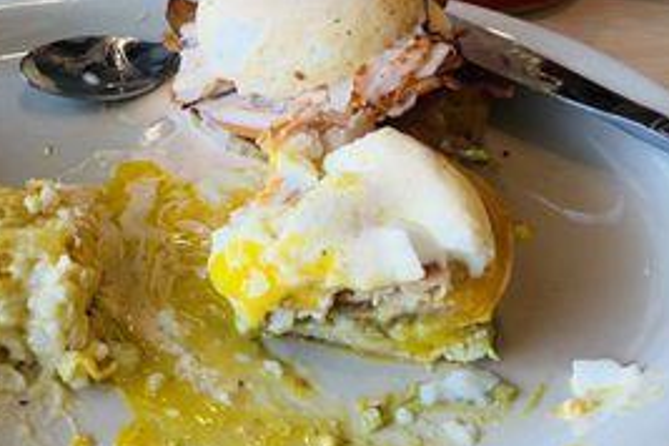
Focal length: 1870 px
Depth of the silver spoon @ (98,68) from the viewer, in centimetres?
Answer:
57.8 centimetres
